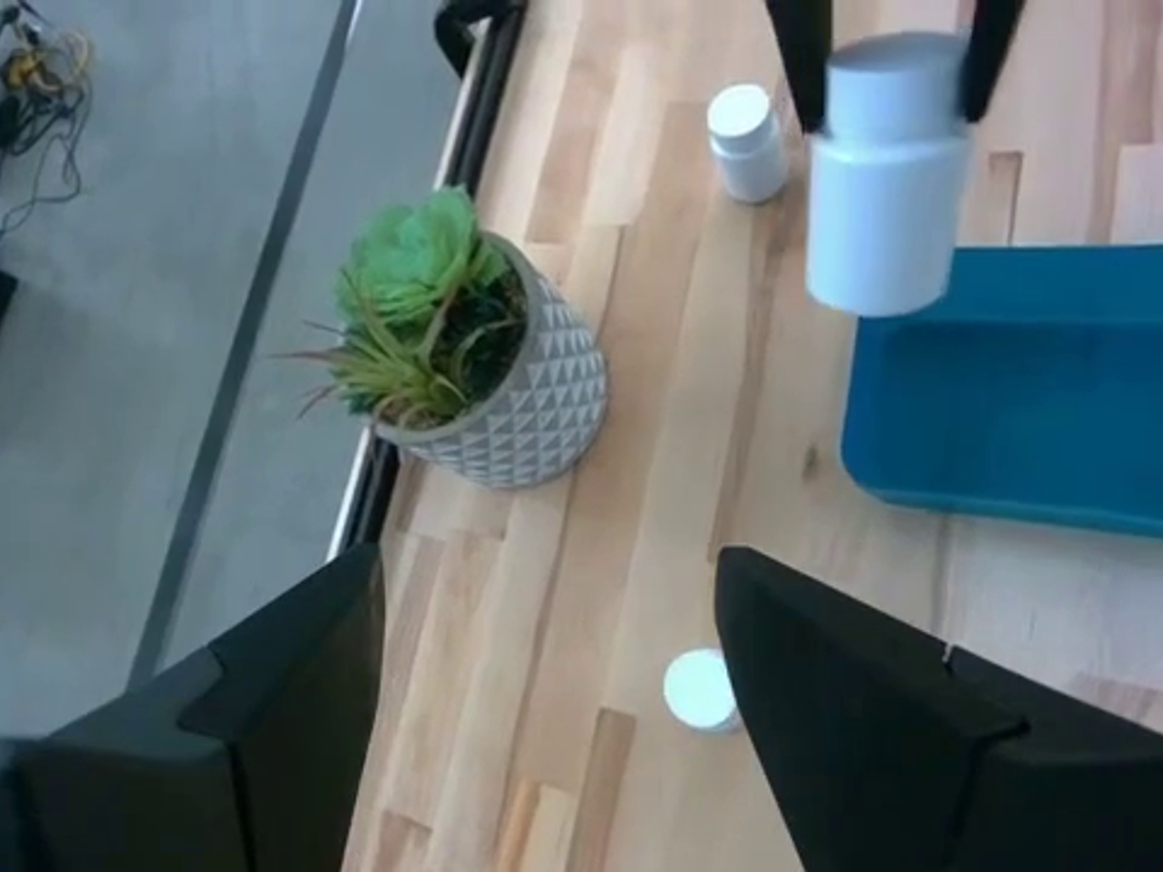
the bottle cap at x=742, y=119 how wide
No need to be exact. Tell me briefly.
The width of the bottle cap at x=742, y=119 is 4 cm.

